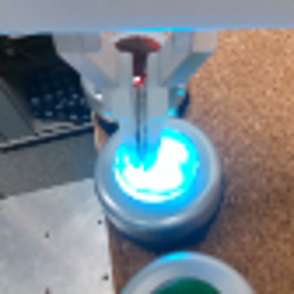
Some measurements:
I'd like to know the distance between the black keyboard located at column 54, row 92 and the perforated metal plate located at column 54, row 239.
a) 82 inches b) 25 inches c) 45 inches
c) 45 inches
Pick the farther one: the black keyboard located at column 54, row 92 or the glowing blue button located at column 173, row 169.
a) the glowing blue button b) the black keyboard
b) the black keyboard
